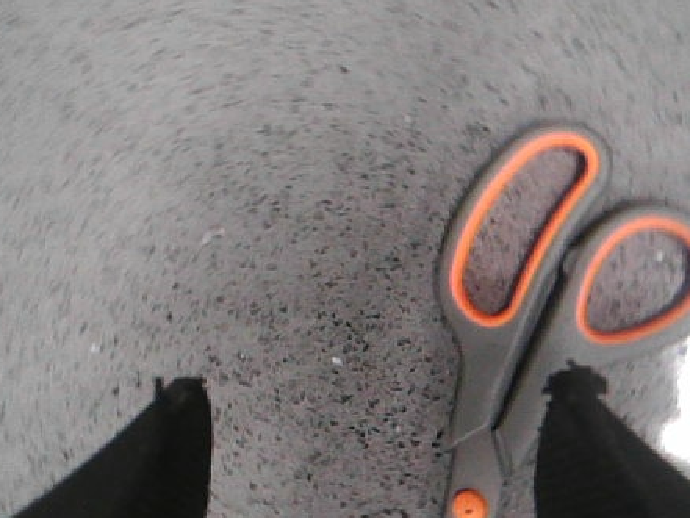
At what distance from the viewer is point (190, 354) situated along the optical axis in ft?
0.880

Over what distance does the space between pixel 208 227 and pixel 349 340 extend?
0.063 m

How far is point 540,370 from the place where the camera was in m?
0.232

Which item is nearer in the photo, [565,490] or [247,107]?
[565,490]

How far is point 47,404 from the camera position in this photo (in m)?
0.280

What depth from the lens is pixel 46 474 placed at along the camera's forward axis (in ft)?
0.915

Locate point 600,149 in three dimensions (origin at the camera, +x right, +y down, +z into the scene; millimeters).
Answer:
(77, -33, 227)

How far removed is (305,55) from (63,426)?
0.154 meters

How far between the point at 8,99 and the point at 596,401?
256 mm

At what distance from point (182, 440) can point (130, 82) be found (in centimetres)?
20.7

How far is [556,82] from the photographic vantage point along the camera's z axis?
0.244m

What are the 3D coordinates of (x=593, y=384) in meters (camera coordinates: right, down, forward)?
(0.075, 0.038, 0.233)

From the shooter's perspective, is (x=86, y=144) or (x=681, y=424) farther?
(x=86, y=144)

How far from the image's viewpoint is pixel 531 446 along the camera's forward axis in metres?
0.240

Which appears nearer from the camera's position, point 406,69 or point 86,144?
point 406,69

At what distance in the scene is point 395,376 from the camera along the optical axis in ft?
0.826

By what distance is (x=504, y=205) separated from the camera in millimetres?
246

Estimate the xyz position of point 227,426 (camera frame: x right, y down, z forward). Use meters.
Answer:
(-0.039, 0.056, 0.264)

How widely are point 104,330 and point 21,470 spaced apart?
5.6 cm

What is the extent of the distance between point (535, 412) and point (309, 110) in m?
0.123

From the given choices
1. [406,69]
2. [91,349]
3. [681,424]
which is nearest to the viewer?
[681,424]

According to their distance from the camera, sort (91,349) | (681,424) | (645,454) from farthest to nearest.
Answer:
(91,349), (681,424), (645,454)

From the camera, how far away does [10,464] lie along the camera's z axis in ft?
0.926
